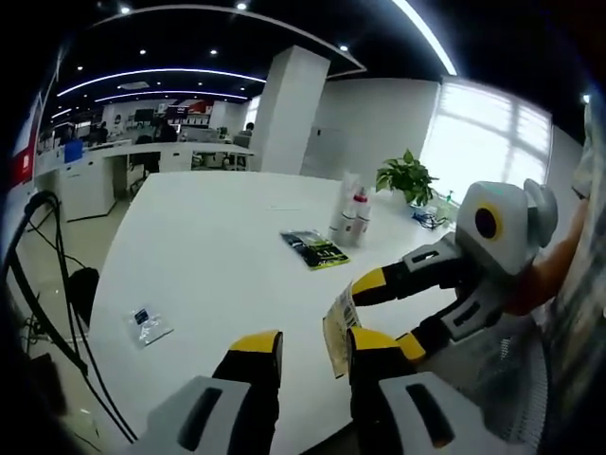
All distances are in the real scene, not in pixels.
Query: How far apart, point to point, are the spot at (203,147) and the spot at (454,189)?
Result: ~3.16 meters
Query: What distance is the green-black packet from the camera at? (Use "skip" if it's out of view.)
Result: ~0.46 meters
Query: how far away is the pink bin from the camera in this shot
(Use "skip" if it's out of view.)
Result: skip
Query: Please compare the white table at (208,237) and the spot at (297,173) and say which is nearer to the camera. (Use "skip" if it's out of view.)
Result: The white table at (208,237)
